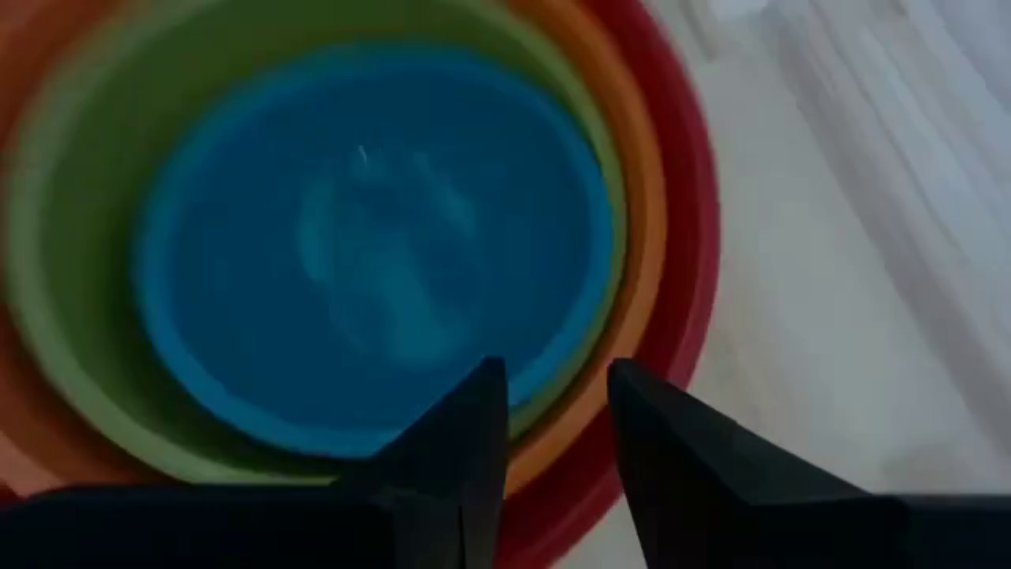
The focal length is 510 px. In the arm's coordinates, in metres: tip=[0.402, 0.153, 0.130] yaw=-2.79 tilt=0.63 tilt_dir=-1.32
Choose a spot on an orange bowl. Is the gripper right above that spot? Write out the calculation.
Orange bowl: pixel (635, 237)
Going straight down, the gripper lands at: (528, 390)
Offset right in the picture: about 0.036 m
Offset up in the picture: about 0.050 m
Picture right, in the arm's axes = (cos(yaw), sin(yaw)) = (cos(-2.79), sin(-2.79)) = (-0.939, -0.344)
Picture up, in the arm's axes = (-sin(yaw), cos(yaw)) = (0.344, -0.939)
Move = offset right * picture right + offset up * picture up = 0.036 * (-0.939, -0.344) + 0.050 * (0.344, -0.939) = (-0.017, -0.059) m
Target = tip + move = (0.402, 0.153) + (-0.017, -0.059) = (0.385, 0.094) m
Distance to move = sqrt((-0.017)^2 + (-0.059)^2) = 0.061 m
Lined up (within 0.02 m)? 0.061 >= 0.02, so no
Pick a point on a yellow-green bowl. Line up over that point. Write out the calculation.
Yellow-green bowl: pixel (95, 301)
Going straight down, the gripper lands at: (528, 390)
Offset right in the picture: about -0.133 m
Offset up in the picture: about 0.024 m
Picture right, in the arm's axes = (cos(yaw), sin(yaw)) = (cos(-2.79), sin(-2.79)) = (-0.939, -0.344)
Picture up, in the arm's axes = (-sin(yaw), cos(yaw)) = (0.344, -0.939)
Move = offset right * picture right + offset up * picture up = -0.133 * (-0.939, -0.344) + 0.024 * (0.344, -0.939) = (0.133, 0.023) m
Target = tip + move = (0.402, 0.153) + (0.133, 0.023) = (0.535, 0.176) m
Distance to move = sqrt(0.133^2 + 0.023^2) = 0.135 m
Lined up before moving (within 0.02 m)? 0.135 >= 0.02, so no
